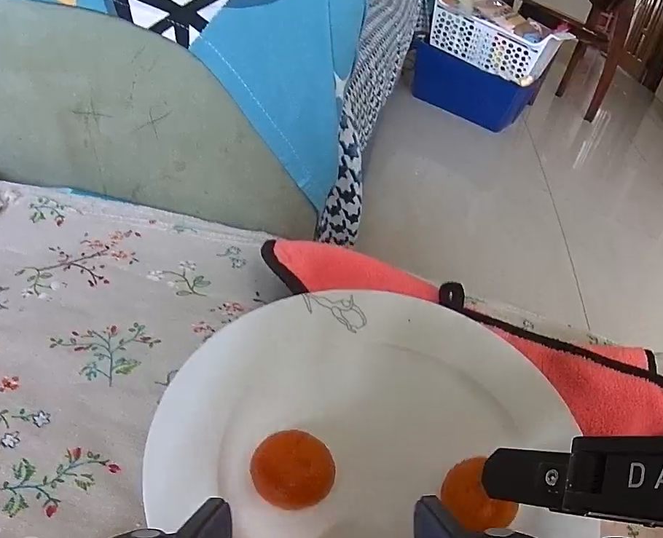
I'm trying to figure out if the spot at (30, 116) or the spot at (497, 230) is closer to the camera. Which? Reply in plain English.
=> Between the spot at (30, 116) and the spot at (497, 230), the one closer to the camera is the spot at (30, 116).
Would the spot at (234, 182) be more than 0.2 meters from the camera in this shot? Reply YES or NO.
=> YES
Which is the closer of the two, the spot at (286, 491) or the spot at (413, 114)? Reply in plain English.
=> Out of the spot at (286, 491) and the spot at (413, 114), closest to the camera is the spot at (286, 491).
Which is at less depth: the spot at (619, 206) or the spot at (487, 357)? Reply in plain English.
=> In the depth comparison of the spot at (619, 206) and the spot at (487, 357), the closer one is the spot at (487, 357).
